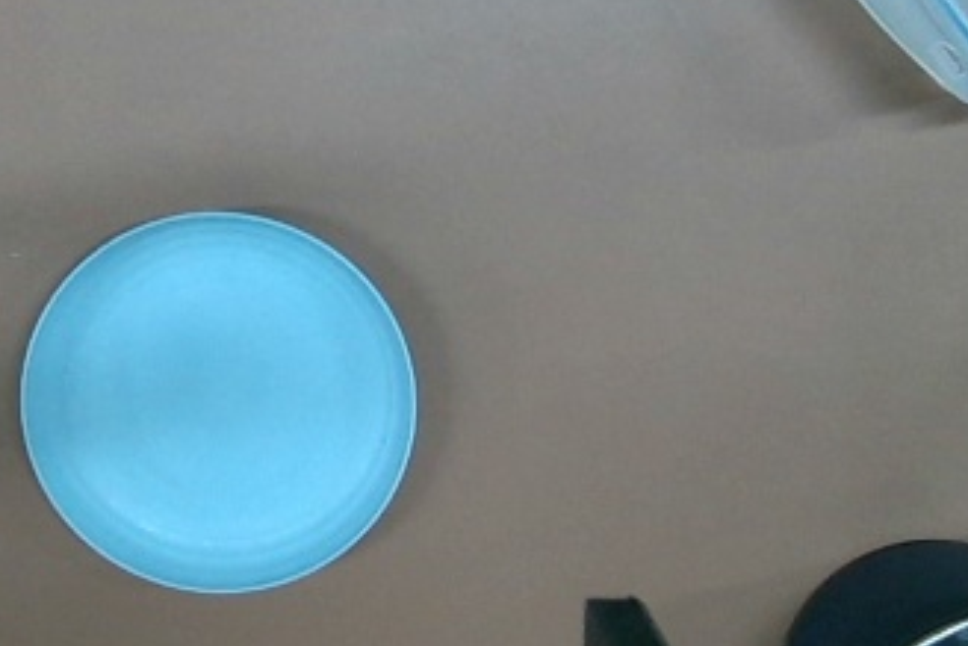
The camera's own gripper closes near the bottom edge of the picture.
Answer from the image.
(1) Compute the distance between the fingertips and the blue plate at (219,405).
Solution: approx. 43.5cm
